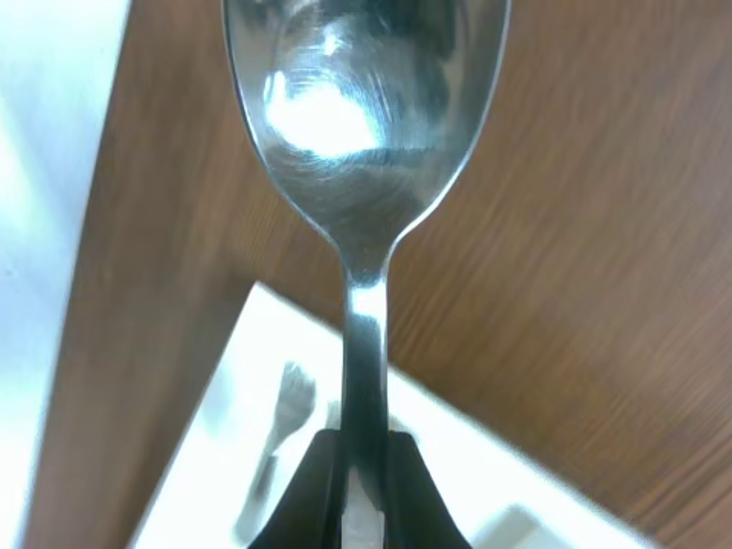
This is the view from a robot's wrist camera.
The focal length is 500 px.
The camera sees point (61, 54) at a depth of 11 inches.
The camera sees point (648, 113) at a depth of 9 inches.
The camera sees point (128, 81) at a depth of 12 inches.
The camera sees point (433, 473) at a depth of 12 inches.
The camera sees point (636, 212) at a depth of 9 inches.
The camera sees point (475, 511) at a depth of 12 inches.
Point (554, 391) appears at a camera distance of 11 inches.
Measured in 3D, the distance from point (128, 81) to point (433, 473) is 12 inches.
